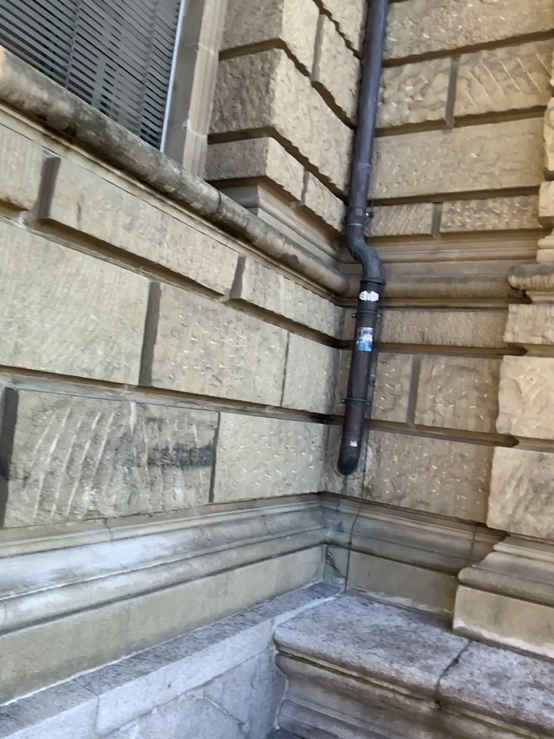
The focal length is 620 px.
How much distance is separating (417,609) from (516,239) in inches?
89.9

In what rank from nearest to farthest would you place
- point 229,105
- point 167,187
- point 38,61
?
point 167,187, point 38,61, point 229,105

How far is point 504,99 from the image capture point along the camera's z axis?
12.9 ft

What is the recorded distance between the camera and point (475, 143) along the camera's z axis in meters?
3.99

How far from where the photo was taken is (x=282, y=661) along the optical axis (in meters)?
3.11

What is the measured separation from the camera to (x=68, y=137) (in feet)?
7.06

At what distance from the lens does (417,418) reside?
3.88 meters

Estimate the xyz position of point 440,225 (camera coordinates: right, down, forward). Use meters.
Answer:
(1.06, -0.94, 4.03)

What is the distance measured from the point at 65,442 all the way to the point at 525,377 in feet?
8.17

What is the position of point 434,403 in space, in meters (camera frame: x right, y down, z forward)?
(0.97, 0.21, 3.82)

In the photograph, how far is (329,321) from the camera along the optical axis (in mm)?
3961

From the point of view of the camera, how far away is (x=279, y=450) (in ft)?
11.5

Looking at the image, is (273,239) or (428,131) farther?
(428,131)

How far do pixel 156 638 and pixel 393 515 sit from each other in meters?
1.86

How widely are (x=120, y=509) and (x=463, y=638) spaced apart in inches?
75.2

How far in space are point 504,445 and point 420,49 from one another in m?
2.77

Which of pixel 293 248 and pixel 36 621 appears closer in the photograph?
pixel 36 621

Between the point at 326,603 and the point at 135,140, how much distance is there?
2.56 m

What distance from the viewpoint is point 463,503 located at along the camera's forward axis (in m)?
3.64

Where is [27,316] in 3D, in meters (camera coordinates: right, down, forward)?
(-0.80, -0.17, 1.99)

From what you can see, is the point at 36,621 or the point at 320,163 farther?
the point at 320,163

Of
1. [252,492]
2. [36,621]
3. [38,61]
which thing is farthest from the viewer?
[252,492]

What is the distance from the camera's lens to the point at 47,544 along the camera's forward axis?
2219mm
